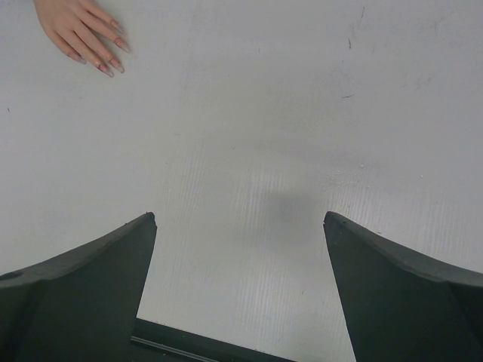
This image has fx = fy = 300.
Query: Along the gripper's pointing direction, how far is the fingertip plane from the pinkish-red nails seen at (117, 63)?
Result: 32.8 centimeters
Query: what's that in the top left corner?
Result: it's a person's hand.
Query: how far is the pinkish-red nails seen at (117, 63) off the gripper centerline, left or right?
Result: 18.2 centimeters to the left
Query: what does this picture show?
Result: it shows a gripper's two dark fingers over a bare, pale surface, with someone's hand at the upper left.
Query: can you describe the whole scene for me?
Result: a mostly empty, pale grey-white surface with a few dark scuffs fills the view, and a person's hand rests in the top left corner. two dark gripper fingers reach in from the bottom left and bottom right. there's a dark strip along the bottom, past the edge of the surface.
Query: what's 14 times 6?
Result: 14 times 6 is 84.
